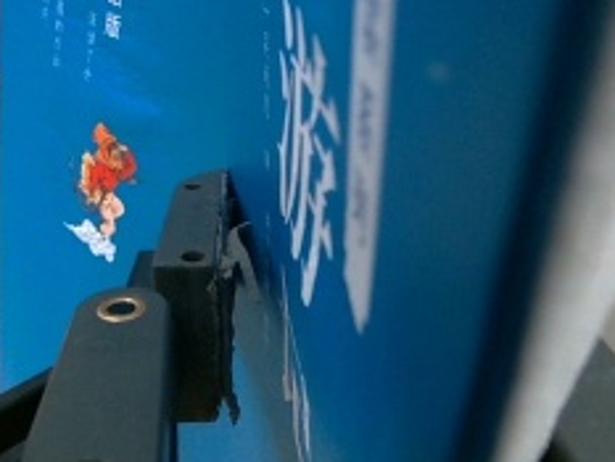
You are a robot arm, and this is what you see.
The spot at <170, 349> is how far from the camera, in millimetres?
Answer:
~68 millimetres
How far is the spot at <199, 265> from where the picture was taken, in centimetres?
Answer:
~8.2 centimetres
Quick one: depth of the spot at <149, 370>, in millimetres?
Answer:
~62 millimetres
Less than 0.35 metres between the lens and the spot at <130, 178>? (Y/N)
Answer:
Y
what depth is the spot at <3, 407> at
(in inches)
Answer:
~2.7 inches
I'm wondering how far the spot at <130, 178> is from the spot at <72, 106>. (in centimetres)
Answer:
~2.7 centimetres
